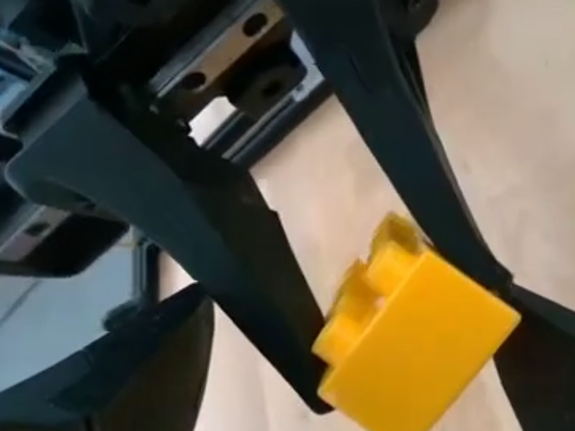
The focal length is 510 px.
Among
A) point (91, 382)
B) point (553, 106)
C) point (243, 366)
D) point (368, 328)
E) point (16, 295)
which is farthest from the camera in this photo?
point (16, 295)

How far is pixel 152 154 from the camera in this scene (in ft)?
0.351

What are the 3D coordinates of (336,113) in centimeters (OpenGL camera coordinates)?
(4.5, 9.4, -46.9)

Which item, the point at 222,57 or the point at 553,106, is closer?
the point at 222,57

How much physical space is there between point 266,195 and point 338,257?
0.130m

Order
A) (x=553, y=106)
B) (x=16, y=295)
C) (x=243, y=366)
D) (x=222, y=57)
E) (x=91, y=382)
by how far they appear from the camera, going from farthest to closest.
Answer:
(x=16, y=295)
(x=243, y=366)
(x=553, y=106)
(x=222, y=57)
(x=91, y=382)

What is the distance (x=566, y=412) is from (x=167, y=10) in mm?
108

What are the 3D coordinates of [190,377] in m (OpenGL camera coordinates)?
(-0.016, -0.027, -0.088)

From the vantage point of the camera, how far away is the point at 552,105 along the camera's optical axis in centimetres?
31.0

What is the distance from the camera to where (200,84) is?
131 mm

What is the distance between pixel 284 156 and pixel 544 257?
28.3cm

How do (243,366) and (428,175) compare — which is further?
(243,366)

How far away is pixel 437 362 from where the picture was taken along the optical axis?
86 millimetres

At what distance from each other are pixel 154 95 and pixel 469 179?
0.264m

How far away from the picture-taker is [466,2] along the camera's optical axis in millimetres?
391

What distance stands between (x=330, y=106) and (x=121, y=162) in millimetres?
389

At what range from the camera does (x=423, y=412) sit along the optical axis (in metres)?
0.087

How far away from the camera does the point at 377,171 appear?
0.406 metres

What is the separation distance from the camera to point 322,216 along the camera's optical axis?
17.33 inches

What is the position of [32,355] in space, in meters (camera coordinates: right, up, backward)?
(-1.662, -0.916, -3.418)

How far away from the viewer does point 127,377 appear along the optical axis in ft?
0.216

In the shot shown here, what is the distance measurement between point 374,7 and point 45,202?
0.260 ft

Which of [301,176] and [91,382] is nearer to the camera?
[91,382]
